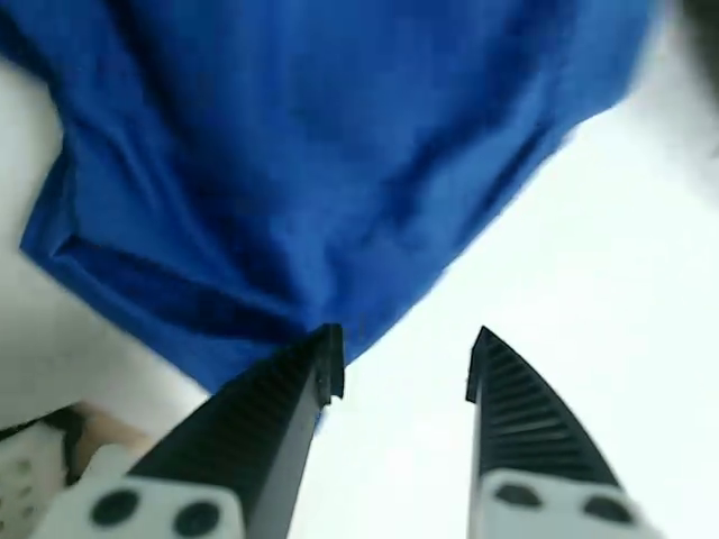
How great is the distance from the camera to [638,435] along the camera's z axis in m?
0.23

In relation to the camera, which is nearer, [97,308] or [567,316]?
[97,308]

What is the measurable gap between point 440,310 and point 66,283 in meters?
0.13

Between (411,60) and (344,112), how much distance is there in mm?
29

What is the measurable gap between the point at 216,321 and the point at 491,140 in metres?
0.12

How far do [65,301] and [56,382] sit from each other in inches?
1.17

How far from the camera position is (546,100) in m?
0.18

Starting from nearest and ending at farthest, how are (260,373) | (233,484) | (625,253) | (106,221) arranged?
(233,484) → (260,373) → (106,221) → (625,253)

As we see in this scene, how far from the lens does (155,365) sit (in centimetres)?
18.1

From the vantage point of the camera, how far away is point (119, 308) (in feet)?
0.56

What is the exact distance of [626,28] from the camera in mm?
179

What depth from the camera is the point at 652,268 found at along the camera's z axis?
0.21m

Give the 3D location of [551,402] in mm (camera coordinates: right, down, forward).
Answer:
(36, 26, 100)

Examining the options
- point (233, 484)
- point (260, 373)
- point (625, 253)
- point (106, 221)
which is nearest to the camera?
point (233, 484)

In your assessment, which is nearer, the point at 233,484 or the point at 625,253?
the point at 233,484

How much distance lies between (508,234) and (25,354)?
17.6 cm

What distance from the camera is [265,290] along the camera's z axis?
0.586 ft

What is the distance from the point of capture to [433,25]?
17.0 centimetres

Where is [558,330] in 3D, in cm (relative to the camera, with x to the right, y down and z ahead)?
(7.7, 2.5, 20.8)

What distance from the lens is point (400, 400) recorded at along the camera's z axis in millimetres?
203

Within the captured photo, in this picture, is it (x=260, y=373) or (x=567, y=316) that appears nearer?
(x=260, y=373)

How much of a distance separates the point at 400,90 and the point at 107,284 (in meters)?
0.12

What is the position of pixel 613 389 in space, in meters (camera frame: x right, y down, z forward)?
(0.105, 0.052, 0.220)
